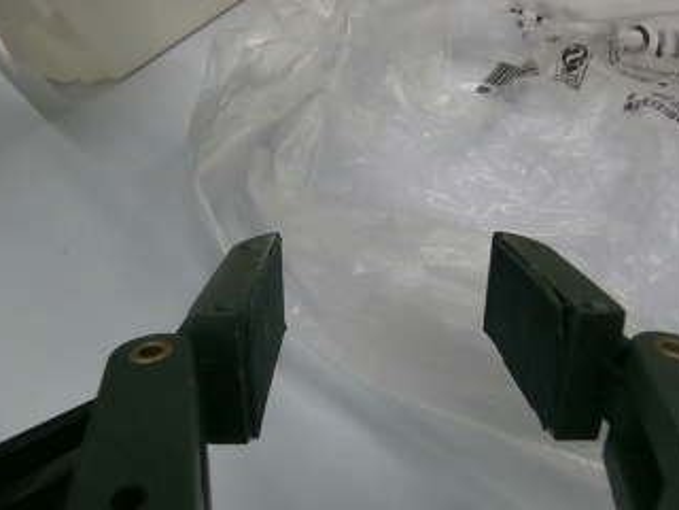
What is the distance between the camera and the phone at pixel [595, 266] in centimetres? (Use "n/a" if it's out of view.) n/a
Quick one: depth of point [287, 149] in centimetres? 23 cm.
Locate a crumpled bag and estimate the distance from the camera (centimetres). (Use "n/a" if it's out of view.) [503, 168], 21 cm
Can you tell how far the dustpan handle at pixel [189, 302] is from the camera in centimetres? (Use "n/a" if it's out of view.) n/a
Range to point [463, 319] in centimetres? 17 cm.
